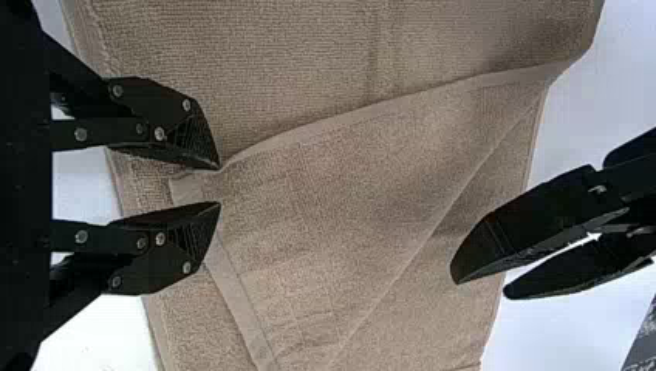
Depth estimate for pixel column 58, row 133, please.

Around 10.7 cm.

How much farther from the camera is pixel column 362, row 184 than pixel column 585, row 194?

Around 9.4 cm.

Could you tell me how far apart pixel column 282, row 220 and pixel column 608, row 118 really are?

Around 33.3 cm.

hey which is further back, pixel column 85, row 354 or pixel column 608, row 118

Pixel column 608, row 118.

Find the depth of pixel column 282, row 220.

Around 23.9 cm.

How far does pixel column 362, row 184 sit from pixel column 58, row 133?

Around 18.4 cm.

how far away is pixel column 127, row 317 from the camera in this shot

Around 22.7 cm.

